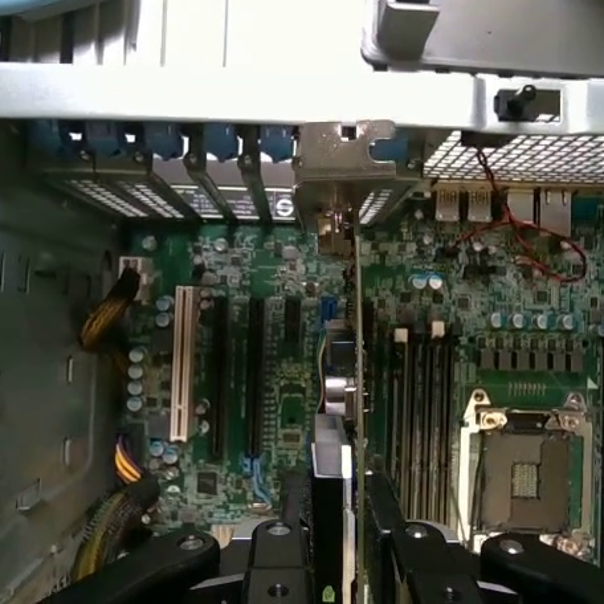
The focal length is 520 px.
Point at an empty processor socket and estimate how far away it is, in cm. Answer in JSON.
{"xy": [531, 466], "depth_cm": 29.6}
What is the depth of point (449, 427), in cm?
29.5
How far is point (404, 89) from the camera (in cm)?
15.3
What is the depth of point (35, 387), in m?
0.211
